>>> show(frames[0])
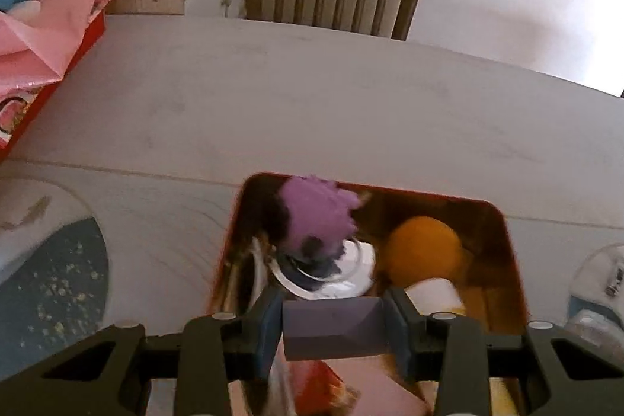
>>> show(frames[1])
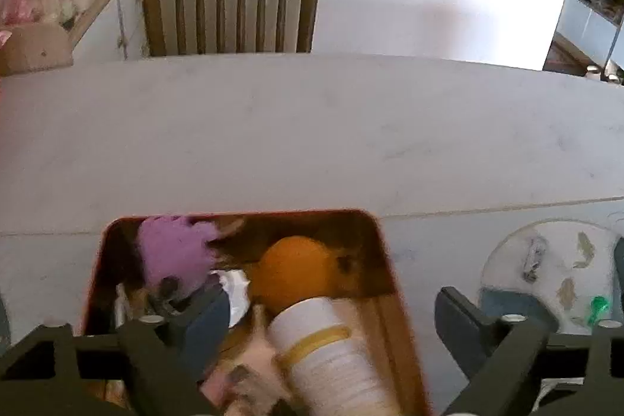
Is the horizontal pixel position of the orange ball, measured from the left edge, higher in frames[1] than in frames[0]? no
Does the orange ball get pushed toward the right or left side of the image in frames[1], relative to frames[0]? left
